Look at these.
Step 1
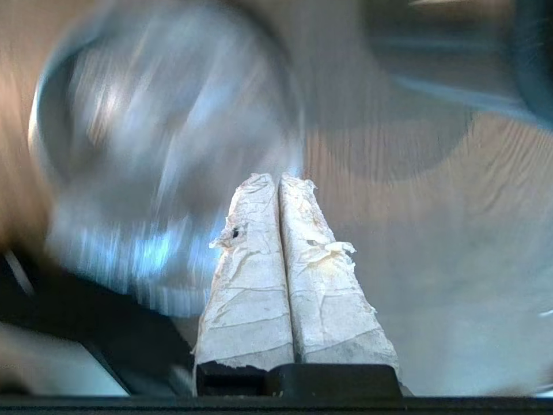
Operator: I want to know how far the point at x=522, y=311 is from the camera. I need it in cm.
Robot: roughly 75.5cm
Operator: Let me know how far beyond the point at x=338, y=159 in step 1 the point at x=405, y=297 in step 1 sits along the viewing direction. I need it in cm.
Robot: roughly 12.4cm
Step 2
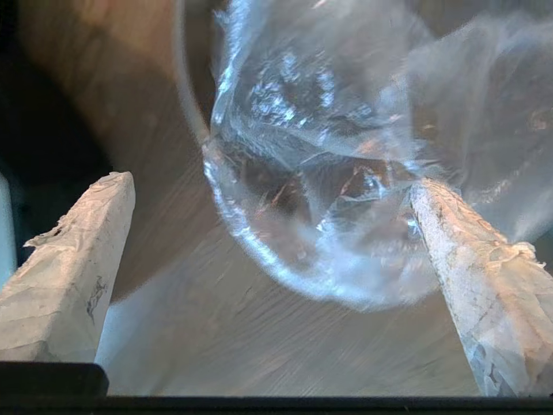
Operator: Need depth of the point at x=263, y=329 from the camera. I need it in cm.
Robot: roughly 66.3cm
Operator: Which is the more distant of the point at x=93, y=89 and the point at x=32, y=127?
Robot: the point at x=93, y=89
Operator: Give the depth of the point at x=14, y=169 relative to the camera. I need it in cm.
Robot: roughly 31.8cm
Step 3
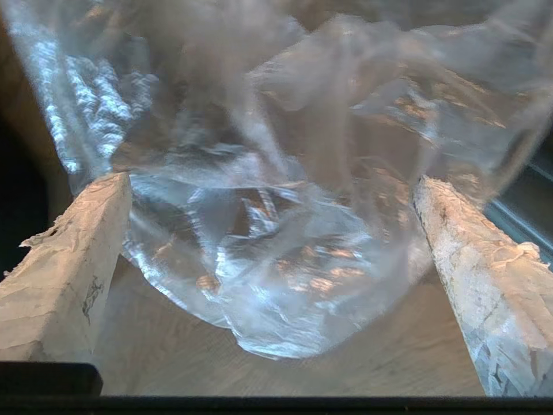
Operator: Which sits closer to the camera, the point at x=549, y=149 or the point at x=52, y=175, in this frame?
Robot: the point at x=549, y=149
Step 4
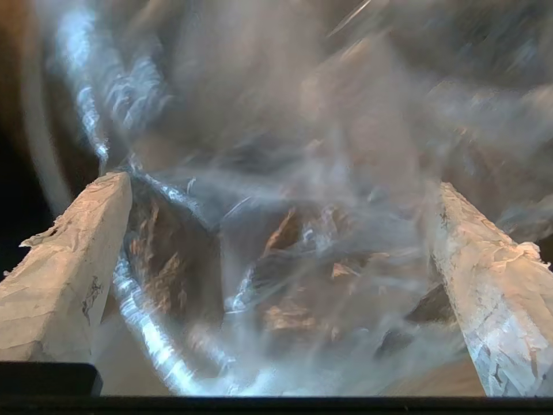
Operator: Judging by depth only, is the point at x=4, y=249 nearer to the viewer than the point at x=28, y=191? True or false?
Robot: true
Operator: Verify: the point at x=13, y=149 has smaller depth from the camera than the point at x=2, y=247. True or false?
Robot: false
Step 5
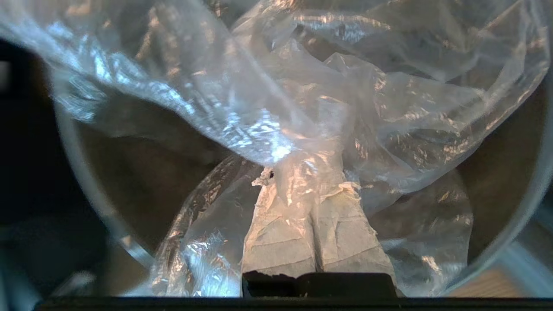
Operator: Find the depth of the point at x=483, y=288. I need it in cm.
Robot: roughly 47.7cm
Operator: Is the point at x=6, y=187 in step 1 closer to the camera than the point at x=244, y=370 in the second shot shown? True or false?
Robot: true
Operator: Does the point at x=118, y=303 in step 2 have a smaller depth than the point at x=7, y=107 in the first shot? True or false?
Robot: false
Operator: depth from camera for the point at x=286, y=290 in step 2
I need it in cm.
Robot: roughly 61.5cm
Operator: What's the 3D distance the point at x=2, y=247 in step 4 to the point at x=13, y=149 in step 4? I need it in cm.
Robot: roughly 15.4cm
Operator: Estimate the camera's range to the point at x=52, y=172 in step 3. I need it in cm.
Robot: roughly 49.8cm
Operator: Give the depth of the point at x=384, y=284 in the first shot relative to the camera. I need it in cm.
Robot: roughly 70.8cm
